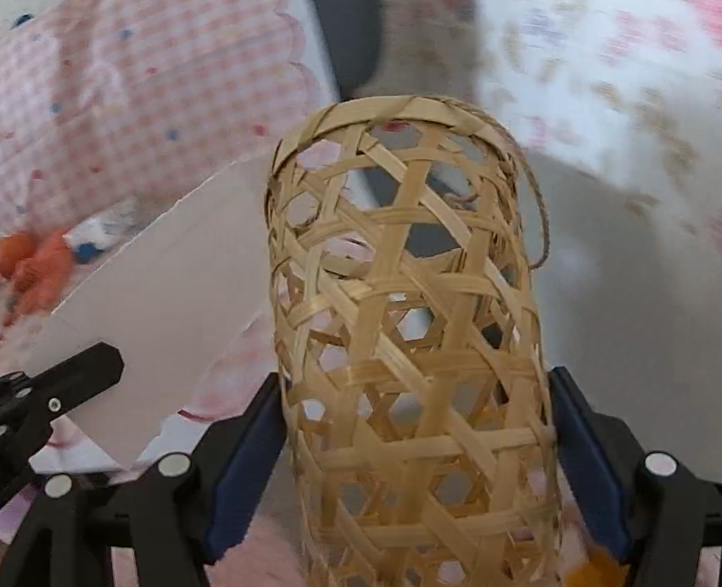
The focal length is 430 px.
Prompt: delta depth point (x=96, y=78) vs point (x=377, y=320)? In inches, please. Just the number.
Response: 13.6

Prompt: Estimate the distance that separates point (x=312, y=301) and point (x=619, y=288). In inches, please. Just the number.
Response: 20.9

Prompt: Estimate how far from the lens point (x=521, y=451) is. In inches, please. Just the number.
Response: 3.4

